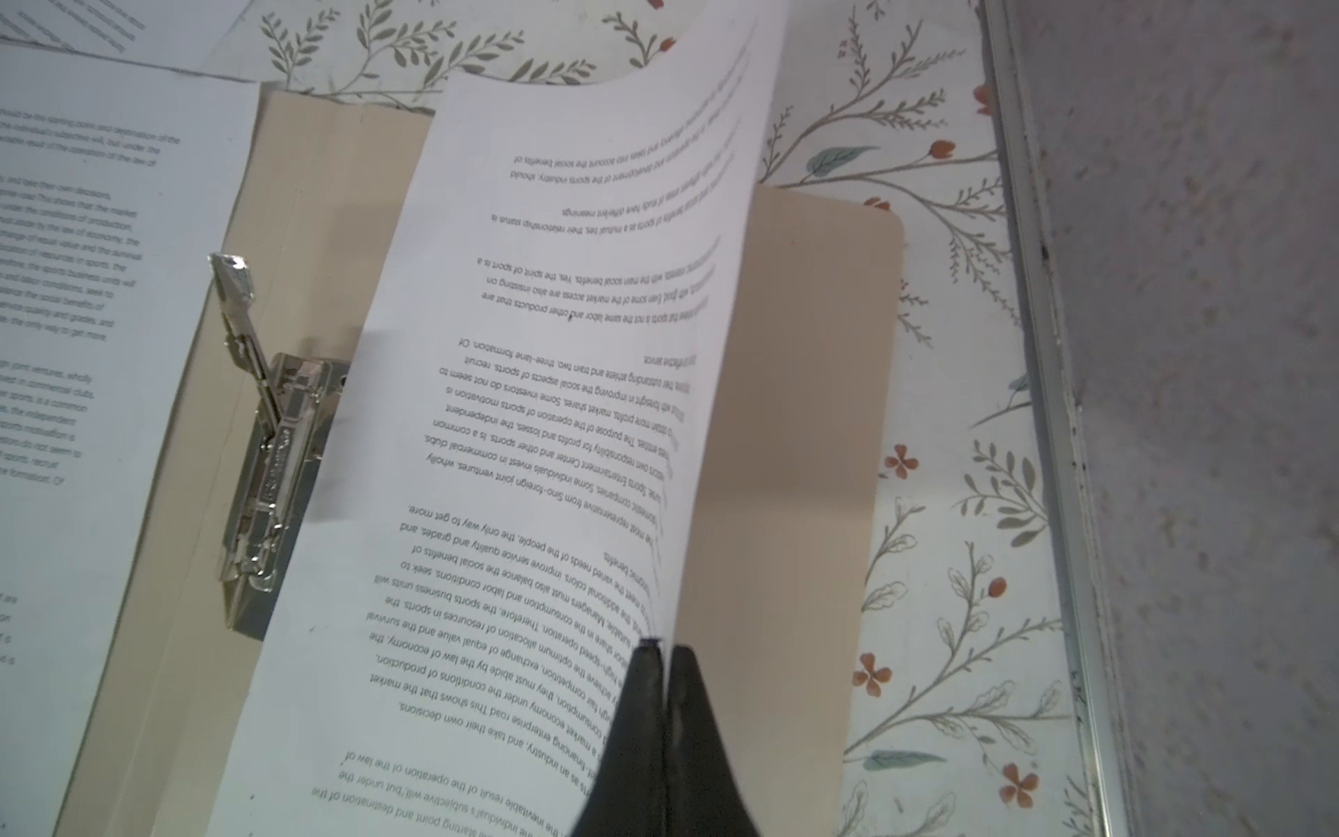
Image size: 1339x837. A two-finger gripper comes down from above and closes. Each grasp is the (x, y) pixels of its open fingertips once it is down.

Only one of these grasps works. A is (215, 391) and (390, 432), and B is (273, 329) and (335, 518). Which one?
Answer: A

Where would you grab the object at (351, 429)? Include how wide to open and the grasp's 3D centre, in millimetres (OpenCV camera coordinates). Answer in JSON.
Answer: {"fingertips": [[234, 424], [365, 460]], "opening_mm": 53, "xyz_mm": [-138, 13, 176]}

